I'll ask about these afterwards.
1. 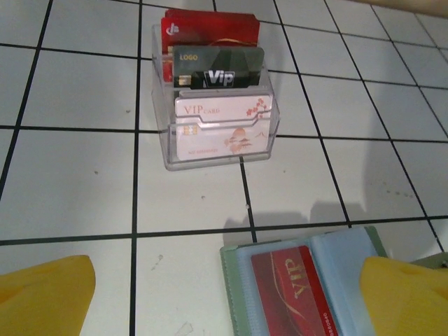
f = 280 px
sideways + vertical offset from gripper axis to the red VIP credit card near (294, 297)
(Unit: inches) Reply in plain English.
2.1 inches to the right and 4.3 inches down should do it.

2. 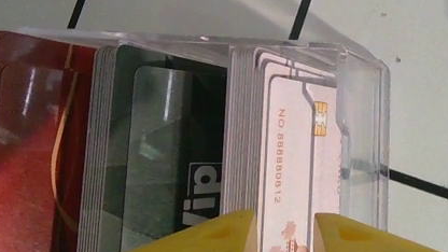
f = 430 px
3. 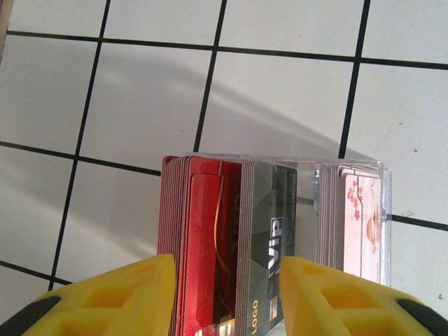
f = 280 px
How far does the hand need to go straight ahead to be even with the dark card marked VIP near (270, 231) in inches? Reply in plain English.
1.6 inches.

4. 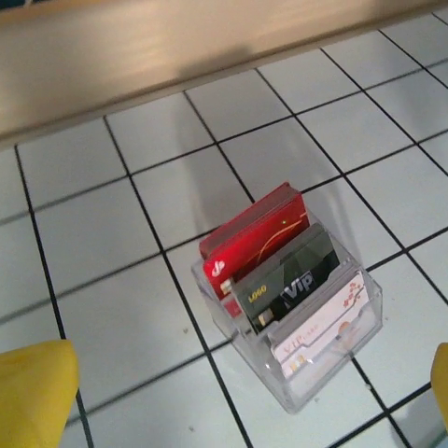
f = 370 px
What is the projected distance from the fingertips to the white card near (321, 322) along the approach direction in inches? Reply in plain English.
Approximately 5.3 inches.

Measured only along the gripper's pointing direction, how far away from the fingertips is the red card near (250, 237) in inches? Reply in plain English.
6.3 inches from the fingertips.

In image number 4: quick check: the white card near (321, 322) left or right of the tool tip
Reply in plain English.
I'm going with right.

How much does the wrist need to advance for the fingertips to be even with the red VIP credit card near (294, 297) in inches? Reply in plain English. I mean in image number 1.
3.0 inches or so.

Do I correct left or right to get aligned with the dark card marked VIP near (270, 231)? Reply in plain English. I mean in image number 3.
Right, that's it.

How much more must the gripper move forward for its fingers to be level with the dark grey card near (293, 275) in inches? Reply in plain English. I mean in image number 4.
6.2 inches.

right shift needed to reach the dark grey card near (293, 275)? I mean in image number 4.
Yes

